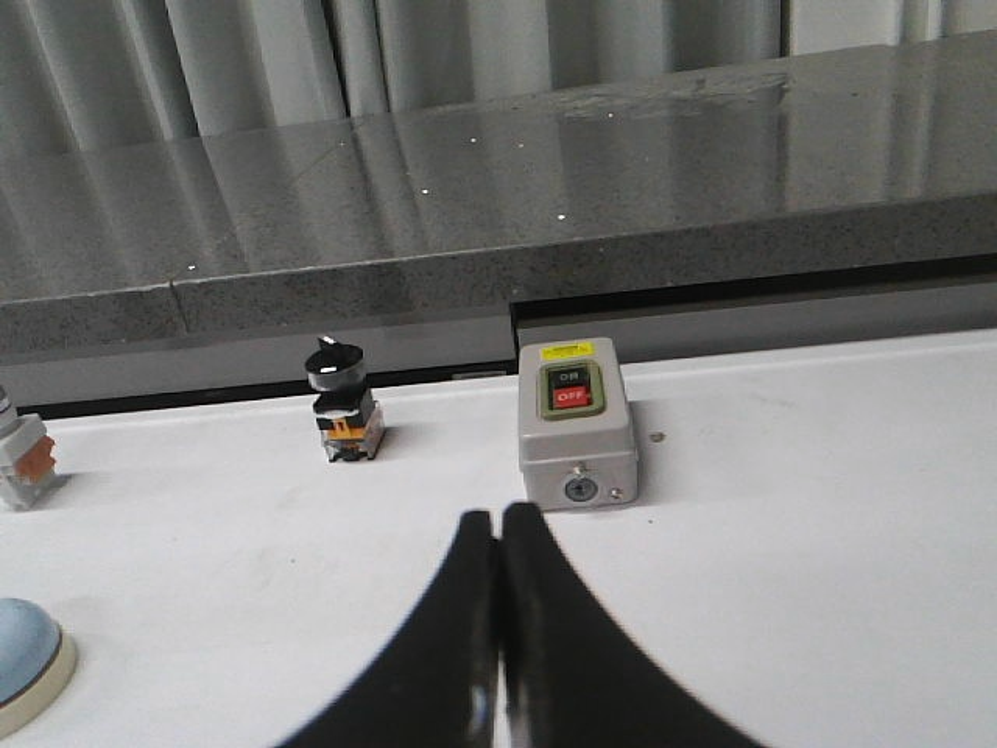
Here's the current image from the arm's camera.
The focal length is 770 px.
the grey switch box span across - 5 centimeters
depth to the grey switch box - 37 centimeters
